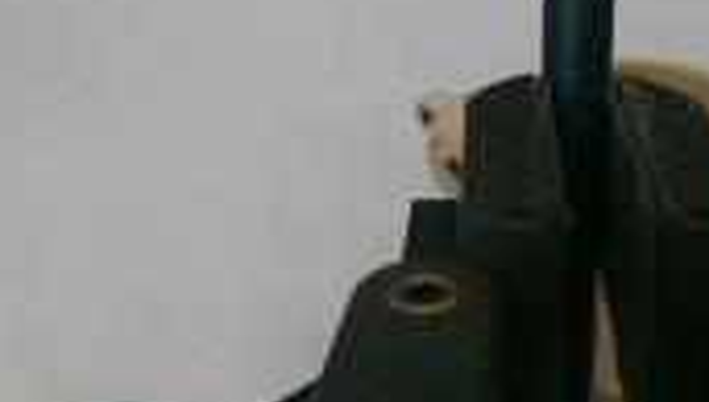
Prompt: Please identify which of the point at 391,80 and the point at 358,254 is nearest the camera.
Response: The point at 358,254

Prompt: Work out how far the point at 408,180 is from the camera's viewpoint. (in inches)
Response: Approx. 12.2 inches

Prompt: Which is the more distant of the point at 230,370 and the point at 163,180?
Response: The point at 163,180

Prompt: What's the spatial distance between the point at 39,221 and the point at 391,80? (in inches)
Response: Approx. 5.3 inches

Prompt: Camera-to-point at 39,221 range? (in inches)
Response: Approx. 13.4 inches

